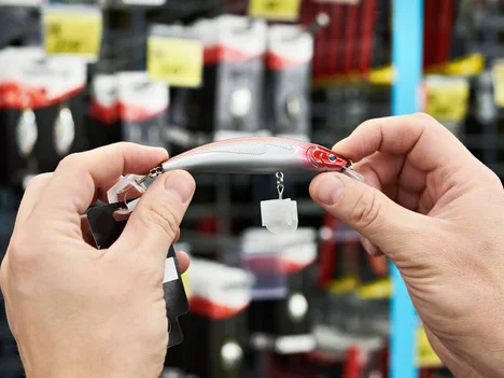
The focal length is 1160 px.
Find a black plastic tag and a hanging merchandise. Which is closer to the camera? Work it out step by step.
Black plastic tag: pixel (171, 267), depth ~ 75.2 cm
Hanging merchandise: pixel (217, 329), depth ~ 117.2 cm
Comparison: 75.2 < 117.2
Closer to the camera: black plastic tag
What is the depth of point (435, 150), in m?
0.794
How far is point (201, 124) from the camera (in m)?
1.192
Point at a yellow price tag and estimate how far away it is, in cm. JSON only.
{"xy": [72, 30], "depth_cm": 110.9}
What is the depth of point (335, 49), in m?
1.316
